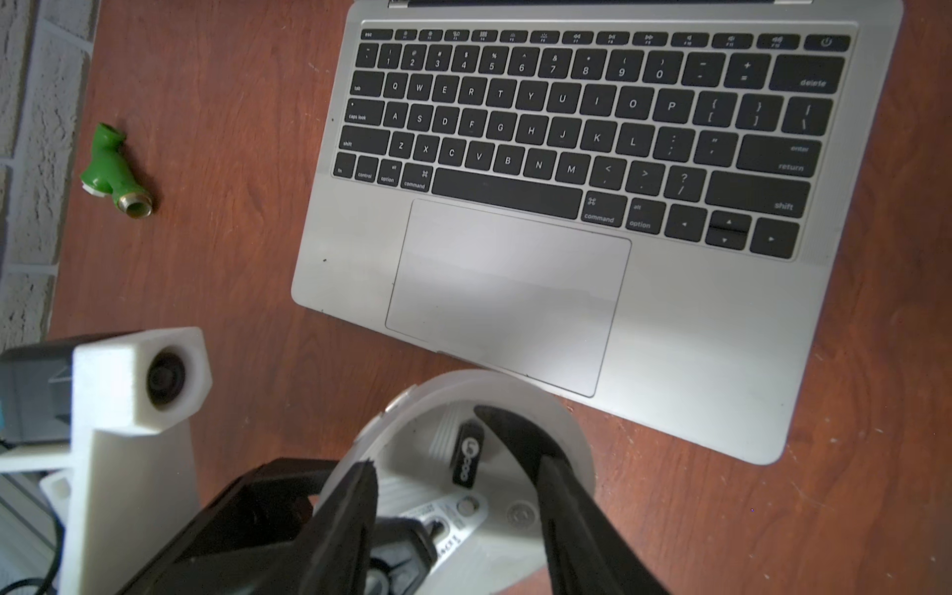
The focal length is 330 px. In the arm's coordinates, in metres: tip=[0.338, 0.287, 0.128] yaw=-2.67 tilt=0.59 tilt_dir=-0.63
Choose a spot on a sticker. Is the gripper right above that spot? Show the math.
Sticker: pixel (447, 520)
Where the gripper would land: (464, 477)
Error right in the picture ≈ -0.006 m
Error up in the picture ≈ -0.015 m
Picture right, in the arm's axes = (cos(yaw), sin(yaw)) = (cos(-2.67), sin(-2.67)) = (-0.891, -0.454)
Picture up, in the arm's axes = (-sin(yaw), cos(yaw)) = (0.454, -0.891)
Move = error right × picture right + error up × picture up = -0.006 × (-0.891, -0.454) + (-0.015) × (0.454, -0.891) = (-0.001, 0.016) m
Target = tip + move = (0.338, 0.287) + (-0.001, 0.016) = (0.337, 0.303) m
Distance to move = √((-0.001)² + 0.016²) = 0.016 m
Lined up (within 0.02 m)? 0.016 < 0.02, so yes
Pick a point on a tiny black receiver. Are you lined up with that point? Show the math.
Tiny black receiver: pixel (468, 454)
Where the gripper would land: (464, 477)
Error right in the picture ≈ 0.001 m
Error up in the picture ≈ 0.006 m
Picture right, in the arm's axes = (cos(yaw), sin(yaw)) = (cos(-2.67), sin(-2.67)) = (-0.891, -0.454)
Picture up, in the arm's axes = (-sin(yaw), cos(yaw)) = (0.454, -0.891)
Move = error right × picture right + error up × picture up = 0.001 × (-0.891, -0.454) + 0.006 × (0.454, -0.891) = (0.002, -0.006) m
Target = tip + move = (0.338, 0.287) + (0.002, -0.006) = (0.340, 0.281) m
Distance to move = √(0.002² + (-0.006)²) = 0.006 m
Lined up (within 0.02 m)? 0.006 < 0.02, so yes
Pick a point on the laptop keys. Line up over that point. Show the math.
Laptop keys: pixel (566, 129)
Where the gripper would land: (464, 477)
Error right in the picture ≈ 0.032 m
Error up in the picture ≈ 0.146 m
Picture right, in the arm's axes = (cos(yaw), sin(yaw)) = (cos(-2.67), sin(-2.67)) = (-0.891, -0.454)
Picture up, in the arm's axes = (-sin(yaw), cos(yaw)) = (0.454, -0.891)
Move = error right × picture right + error up × picture up = 0.032 × (-0.891, -0.454) + 0.146 × (0.454, -0.891) = (0.038, -0.145) m
Target = tip + move = (0.338, 0.287) + (0.038, -0.145) = (0.376, 0.142) m
Distance to move = √(0.038² + (-0.145)²) = 0.150 m
Already lined up (within 0.02 m)? 0.150 ≥ 0.02, so no
